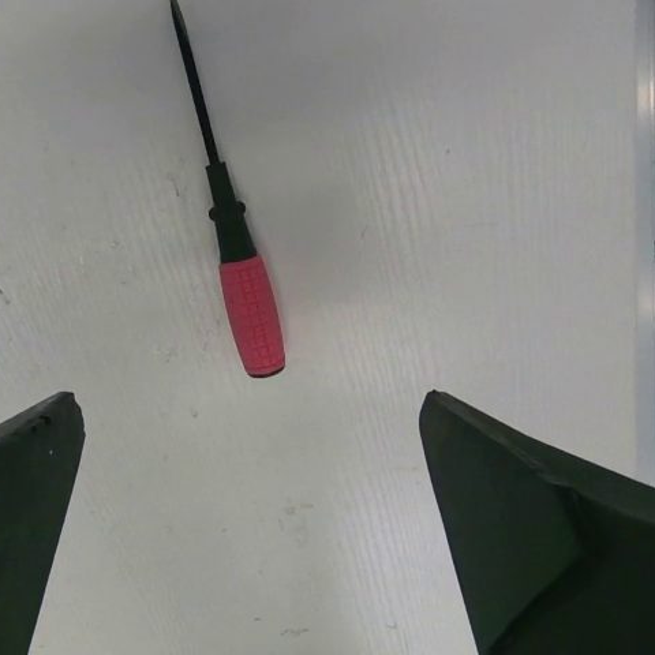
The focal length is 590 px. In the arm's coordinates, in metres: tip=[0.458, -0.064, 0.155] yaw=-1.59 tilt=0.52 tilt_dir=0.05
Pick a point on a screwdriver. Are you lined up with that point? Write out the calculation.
Screwdriver: at (224, 225)
Going straight down, the gripper lands at: (265, 278)
Gap right in the image ≈ -0.018 m
Gap up in the image ≈ 0.023 m
Image right, in the arm's axes = (cos(yaw), sin(yaw)) = (cos(-1.59), sin(-1.59)) = (-0.019, -1.000)
Image up, in the arm's axes = (-sin(yaw), cos(yaw)) = (1.000, -0.019)
Move = gap right × image right + gap up × image up = -0.018 × (-0.019, -1.000) + 0.023 × (1.000, -0.019) = (0.023, 0.018) m
Target = tip + move = (0.458, -0.064) + (0.023, 0.018) = (0.481, -0.046) m
Distance to move = √(0.023² + 0.018²) = 0.029 m
Lined up (within 0.02 m)? 0.029 ≥ 0.02, so no
